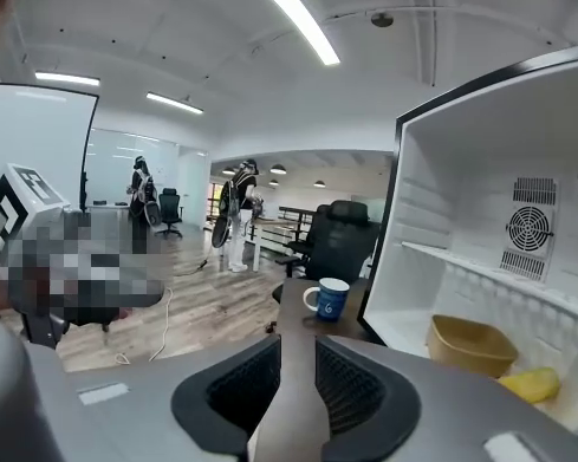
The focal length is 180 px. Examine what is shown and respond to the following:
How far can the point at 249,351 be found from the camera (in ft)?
0.254

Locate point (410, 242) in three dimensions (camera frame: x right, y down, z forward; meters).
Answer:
(0.253, 0.022, 0.324)

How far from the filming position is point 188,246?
3407 millimetres

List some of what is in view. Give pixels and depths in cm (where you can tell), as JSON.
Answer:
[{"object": "blue mug", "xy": [328, 300], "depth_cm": 38.8}, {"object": "yellow container", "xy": [469, 346]}]

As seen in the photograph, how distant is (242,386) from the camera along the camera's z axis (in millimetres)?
67

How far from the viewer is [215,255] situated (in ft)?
10.121

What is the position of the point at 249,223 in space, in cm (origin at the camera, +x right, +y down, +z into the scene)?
(-55.5, -10.2, 251.4)

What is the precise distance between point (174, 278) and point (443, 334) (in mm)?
2503

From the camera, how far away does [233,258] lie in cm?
251.9

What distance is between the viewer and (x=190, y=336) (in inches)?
45.11

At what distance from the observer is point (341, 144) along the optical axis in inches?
111.86

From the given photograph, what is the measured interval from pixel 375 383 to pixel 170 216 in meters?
4.711

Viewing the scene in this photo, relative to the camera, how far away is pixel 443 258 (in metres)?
0.219

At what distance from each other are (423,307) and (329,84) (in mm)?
3736

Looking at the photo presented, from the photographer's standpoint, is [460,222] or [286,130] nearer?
[460,222]

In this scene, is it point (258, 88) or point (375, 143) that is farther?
point (258, 88)

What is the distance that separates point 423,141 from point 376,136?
2847mm

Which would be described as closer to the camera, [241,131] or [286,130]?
[286,130]
